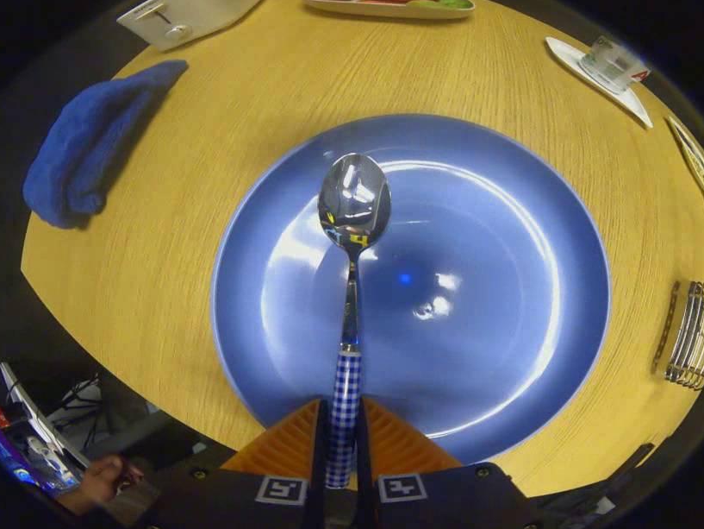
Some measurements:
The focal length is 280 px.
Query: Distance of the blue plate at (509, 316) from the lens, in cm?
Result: Measured from the camera, the blue plate at (509, 316) is 13.3cm away.
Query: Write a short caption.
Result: A gripper holds a spoon with a checkered handle over a blue plate on a wooden table.
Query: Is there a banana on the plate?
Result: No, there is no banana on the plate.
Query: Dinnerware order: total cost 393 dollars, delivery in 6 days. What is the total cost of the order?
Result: 393 dollars
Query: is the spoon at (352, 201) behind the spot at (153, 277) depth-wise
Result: no
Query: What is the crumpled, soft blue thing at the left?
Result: A blue cloth
